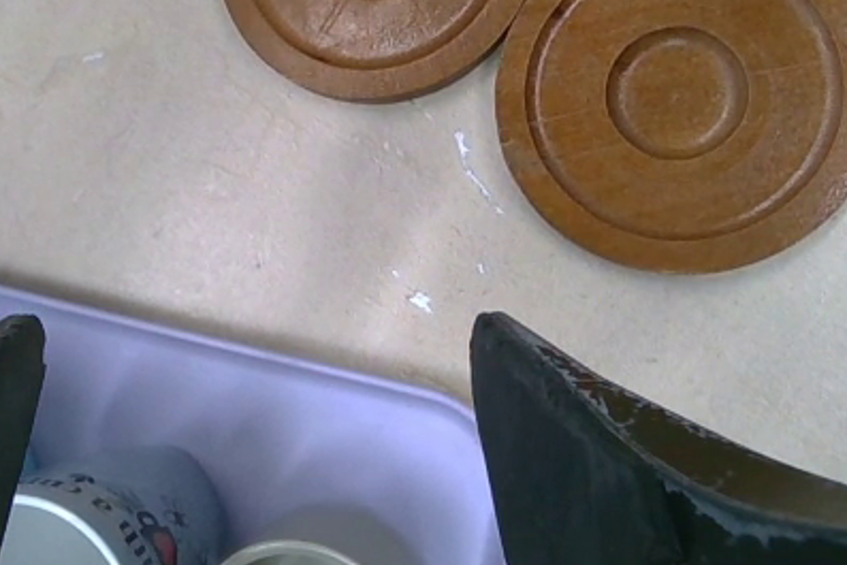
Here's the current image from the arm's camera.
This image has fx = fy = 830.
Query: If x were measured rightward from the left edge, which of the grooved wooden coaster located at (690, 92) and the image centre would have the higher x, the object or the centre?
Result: the object
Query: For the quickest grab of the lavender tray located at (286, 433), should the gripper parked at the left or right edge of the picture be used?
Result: left
